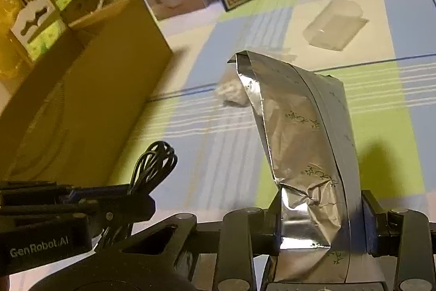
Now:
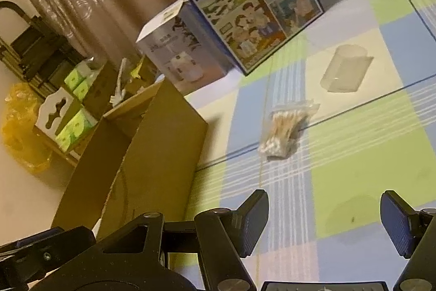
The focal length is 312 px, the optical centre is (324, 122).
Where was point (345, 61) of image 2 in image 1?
[336, 17]
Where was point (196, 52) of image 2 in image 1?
out of view
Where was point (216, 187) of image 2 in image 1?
[162, 123]
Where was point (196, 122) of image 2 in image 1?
[161, 50]
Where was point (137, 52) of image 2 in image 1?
out of view
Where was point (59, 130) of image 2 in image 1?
[32, 38]
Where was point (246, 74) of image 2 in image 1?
[228, 10]
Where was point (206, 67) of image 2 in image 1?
out of view
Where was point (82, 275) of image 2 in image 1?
on the gripper
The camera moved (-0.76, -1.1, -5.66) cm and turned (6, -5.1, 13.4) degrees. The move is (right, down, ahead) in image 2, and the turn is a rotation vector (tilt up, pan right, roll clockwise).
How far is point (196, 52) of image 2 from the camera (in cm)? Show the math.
In image 1: out of view, so can't triangulate
Depth ≈ 60.9 cm
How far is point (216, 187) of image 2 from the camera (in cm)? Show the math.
In image 1: (162, 123)
Lens distortion: too large to triangulate
Depth ≈ 44.3 cm
